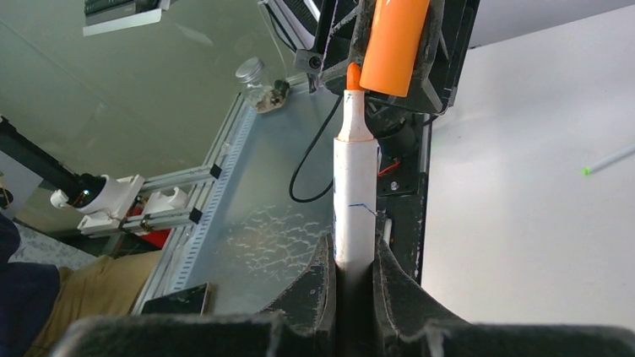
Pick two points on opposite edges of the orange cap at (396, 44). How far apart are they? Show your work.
Real span ~ 1.2 cm
Endpoints: (370, 38), (417, 49)
Apparent span = sqrt((417 - 370)**2 + (49 - 38)**2) = 48 px
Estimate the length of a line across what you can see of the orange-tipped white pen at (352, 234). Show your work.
Real span ~ 1.2 cm
Endpoints: (333, 234), (374, 234)
Apparent span = 374 - 333 = 41 px
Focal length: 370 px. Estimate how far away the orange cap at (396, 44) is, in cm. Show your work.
Distance from the camera = focal length * real span / apparent span = 370 * 1.2 / 48 = 9.2 cm
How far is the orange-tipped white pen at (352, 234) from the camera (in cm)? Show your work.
Distance from the camera = focal length * real span / apparent span = 370 * 1.2 / 41 = 10.8 cm
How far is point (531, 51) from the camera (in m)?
0.646
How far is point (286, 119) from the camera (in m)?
0.868
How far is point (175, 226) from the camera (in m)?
0.819
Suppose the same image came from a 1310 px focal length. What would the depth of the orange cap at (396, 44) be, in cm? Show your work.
Distance from the camera = focal length * real span / apparent span = 1310 * 1.2 / 48 = 32.8 cm
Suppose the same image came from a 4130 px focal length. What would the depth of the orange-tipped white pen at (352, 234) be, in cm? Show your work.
Distance from the camera = focal length * real span / apparent span = 4130 * 1.2 / 41 = 120.9 cm
